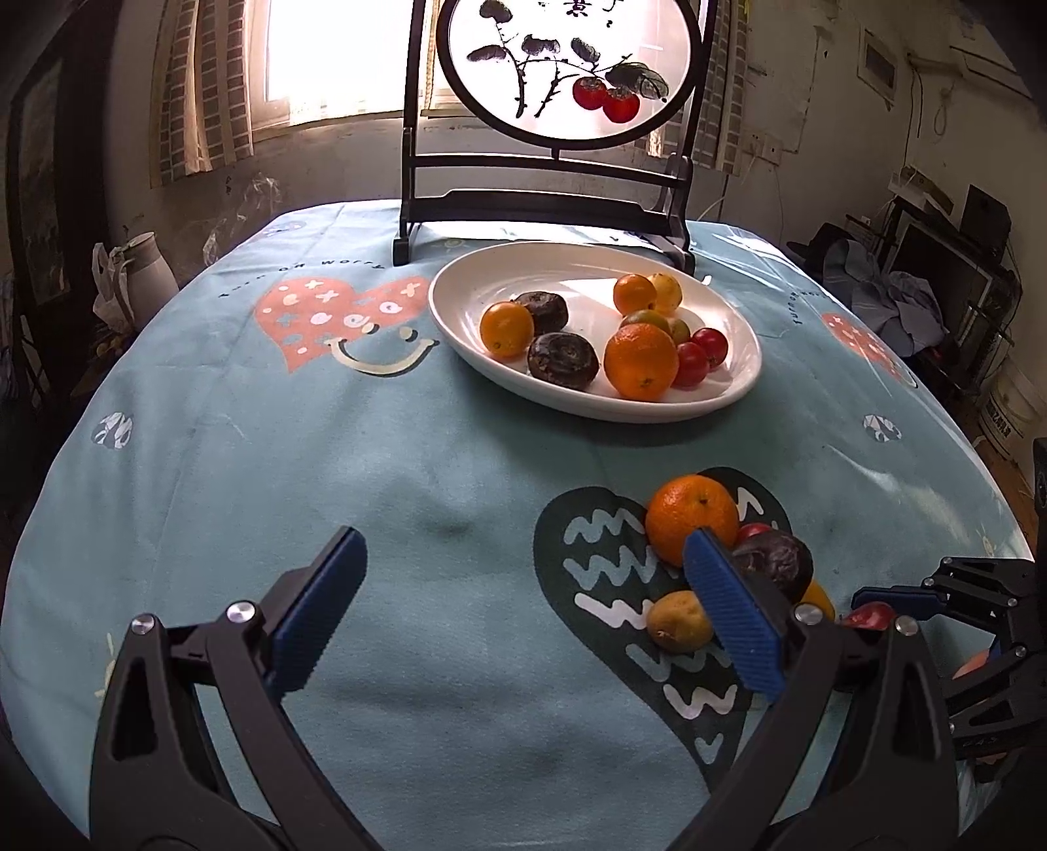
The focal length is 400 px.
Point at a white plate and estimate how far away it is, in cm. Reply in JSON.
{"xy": [583, 273], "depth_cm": 37.8}
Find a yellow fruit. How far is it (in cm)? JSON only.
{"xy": [678, 622], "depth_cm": 13.3}
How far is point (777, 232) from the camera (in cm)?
107.4
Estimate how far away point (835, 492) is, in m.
0.206
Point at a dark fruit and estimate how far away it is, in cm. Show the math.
Location: (561, 359)
Edges: (528, 351), (599, 367)
Span in the image = √((599 - 528)² + (367 - 351)²) = 73 px
Actual span ≈ 4.4 cm
Distance from the camera = focal length · actual span / span in the image = 400 · 4.4 / 73 = 24.1 cm
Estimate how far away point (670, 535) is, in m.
0.160
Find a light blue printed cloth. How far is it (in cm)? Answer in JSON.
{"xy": [492, 696], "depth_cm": 12.3}
